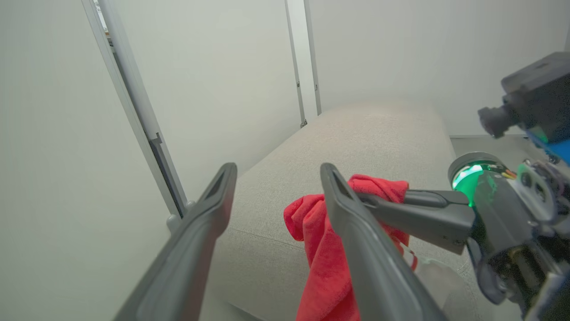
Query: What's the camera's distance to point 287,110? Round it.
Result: approx. 138 centimetres
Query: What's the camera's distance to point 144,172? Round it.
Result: approx. 63 centimetres
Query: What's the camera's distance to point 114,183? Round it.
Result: approx. 56 centimetres
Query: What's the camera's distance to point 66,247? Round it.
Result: approx. 47 centimetres
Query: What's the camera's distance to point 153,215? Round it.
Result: approx. 66 centimetres
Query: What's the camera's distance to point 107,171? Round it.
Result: approx. 55 centimetres
